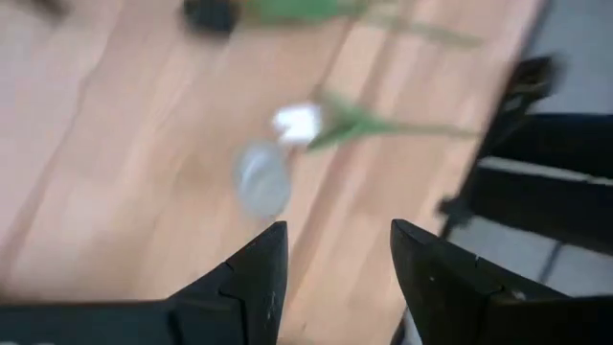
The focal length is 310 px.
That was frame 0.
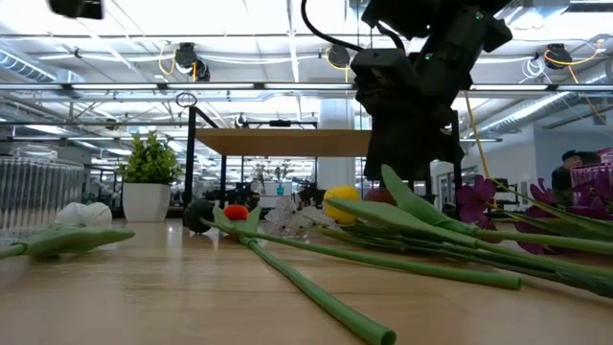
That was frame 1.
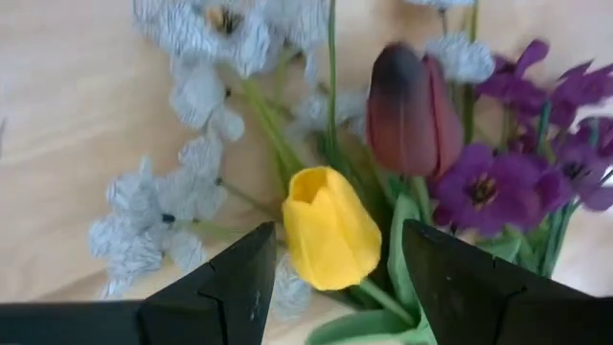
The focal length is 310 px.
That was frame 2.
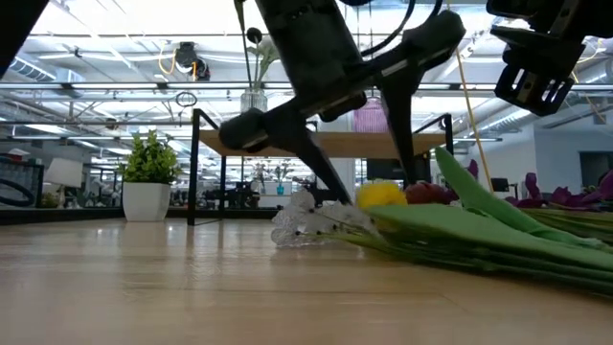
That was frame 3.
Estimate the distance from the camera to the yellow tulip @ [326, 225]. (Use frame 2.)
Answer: ~9.9 centimetres
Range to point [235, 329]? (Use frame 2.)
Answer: ~6.5 centimetres
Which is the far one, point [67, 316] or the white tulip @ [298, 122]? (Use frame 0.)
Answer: the white tulip @ [298, 122]
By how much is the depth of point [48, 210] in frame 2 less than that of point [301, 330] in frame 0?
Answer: 25.8 centimetres
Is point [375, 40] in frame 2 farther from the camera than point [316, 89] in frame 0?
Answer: nope
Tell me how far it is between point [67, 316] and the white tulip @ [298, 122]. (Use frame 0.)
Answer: ~29.7 centimetres
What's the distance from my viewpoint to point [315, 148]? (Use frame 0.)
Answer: ~33.2 centimetres
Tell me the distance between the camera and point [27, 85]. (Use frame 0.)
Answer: ~24.5 centimetres
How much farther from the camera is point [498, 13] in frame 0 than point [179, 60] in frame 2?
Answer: 27.6 centimetres
